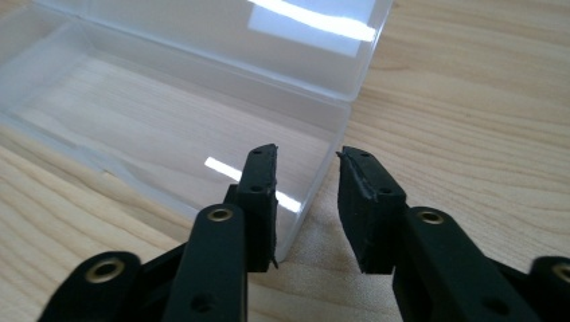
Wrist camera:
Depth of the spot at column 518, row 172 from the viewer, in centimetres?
Roughly 13.0 centimetres.
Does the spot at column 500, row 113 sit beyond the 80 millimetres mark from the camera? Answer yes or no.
yes
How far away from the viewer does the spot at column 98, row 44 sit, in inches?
Looks like 7.2 inches.
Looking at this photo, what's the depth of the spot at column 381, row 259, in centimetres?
Somewhere near 7.9 centimetres.
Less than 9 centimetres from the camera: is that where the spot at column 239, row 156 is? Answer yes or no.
no
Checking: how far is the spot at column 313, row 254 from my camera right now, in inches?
4.5 inches.
